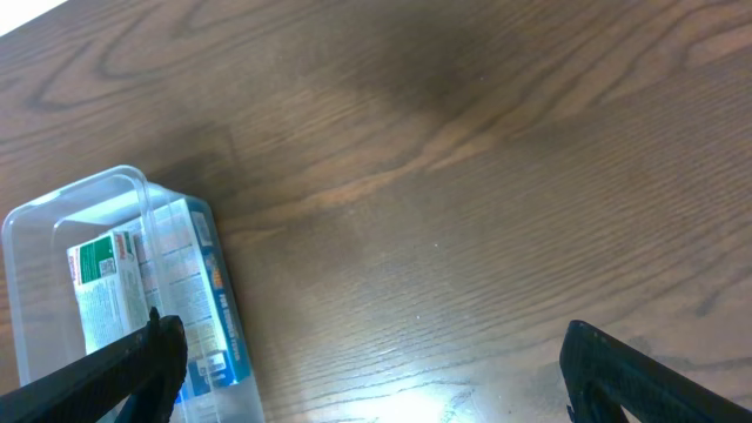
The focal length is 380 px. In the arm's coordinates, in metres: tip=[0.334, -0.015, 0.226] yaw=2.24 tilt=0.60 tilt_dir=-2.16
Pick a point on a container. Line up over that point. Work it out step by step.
Container: pixel (64, 219)
Going straight down, the gripper lands at: (430, 289)
Error right in the picture ≈ -0.302 m
Error up in the picture ≈ 0.055 m
Picture right, in the arm's axes = (cos(yaw), sin(yaw)) = (cos(2.24), sin(2.24)) = (-0.620, 0.784)
Picture up, in the arm's axes = (-sin(yaw), cos(yaw)) = (-0.784, -0.620)
Move = error right * picture right + error up * picture up = -0.302 * (-0.620, 0.784) + 0.055 * (-0.784, -0.620) = (0.144, -0.271) m
Goal = tip + move = (0.334, -0.015) + (0.144, -0.271) = (0.478, -0.286) m
Length of the move = sqrt(0.144^2 + (-0.271)^2) = 0.307 m
Lined up already (within 0.02 m)? 0.307 >= 0.02, so no
